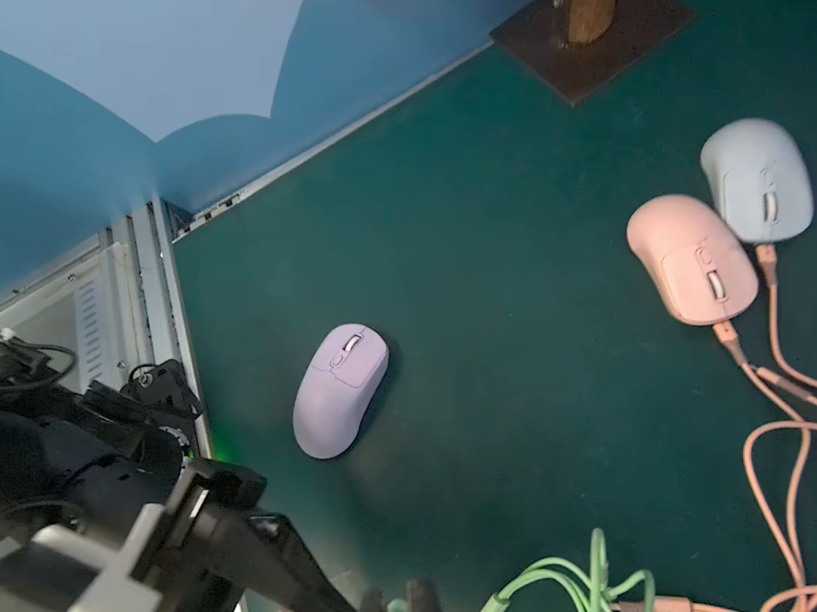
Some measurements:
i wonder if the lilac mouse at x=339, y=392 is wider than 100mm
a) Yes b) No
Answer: b) No
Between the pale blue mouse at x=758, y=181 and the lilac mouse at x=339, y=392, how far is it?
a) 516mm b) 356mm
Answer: b) 356mm
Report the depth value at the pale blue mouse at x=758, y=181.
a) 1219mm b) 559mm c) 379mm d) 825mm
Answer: c) 379mm
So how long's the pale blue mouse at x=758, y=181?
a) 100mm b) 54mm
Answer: a) 100mm
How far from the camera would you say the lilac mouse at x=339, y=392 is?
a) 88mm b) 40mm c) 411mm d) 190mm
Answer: c) 411mm
